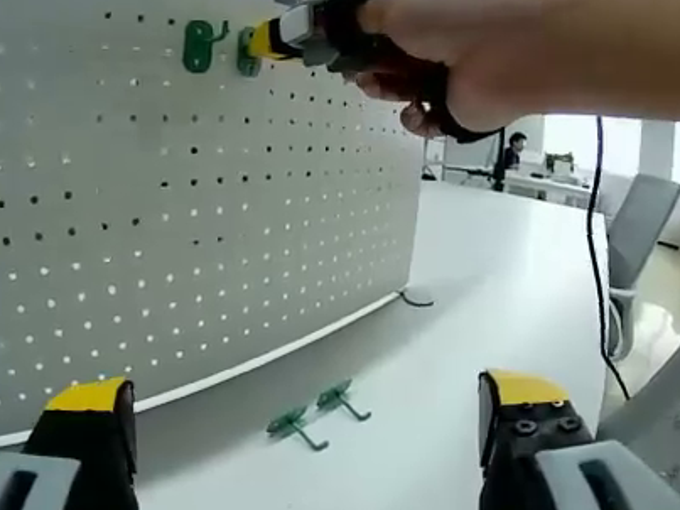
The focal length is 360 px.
Operator: Give a pixel on any table, and its distance along the optical axis in centimetres.
Robot: [468, 309], 54.0 cm
Operator: Is the white pegboard at pixel [97, 191] less than 50 cm away from where the picture was taken? Answer yes or no.
Robot: yes
Operator: How do the spot at pixel [48, 76] and the spot at pixel [172, 233] compare, which is closer to the camera?
Robot: the spot at pixel [48, 76]
Operator: what depth is the spot at pixel [156, 392] at
Robot: 28.8 cm
